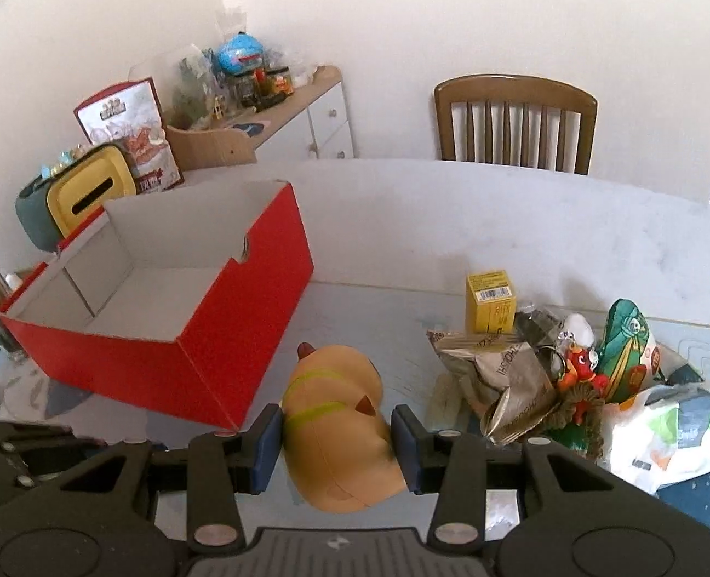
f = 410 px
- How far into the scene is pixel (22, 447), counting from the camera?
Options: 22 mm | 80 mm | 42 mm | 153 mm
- 153 mm
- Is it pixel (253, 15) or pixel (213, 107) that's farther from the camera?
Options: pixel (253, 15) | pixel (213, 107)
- pixel (253, 15)
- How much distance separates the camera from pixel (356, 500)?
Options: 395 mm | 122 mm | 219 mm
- 122 mm
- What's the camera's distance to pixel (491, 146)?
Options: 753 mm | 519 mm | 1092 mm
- 1092 mm
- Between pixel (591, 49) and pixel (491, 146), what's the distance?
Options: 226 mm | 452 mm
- 452 mm
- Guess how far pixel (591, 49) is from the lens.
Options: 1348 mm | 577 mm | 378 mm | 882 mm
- 882 mm
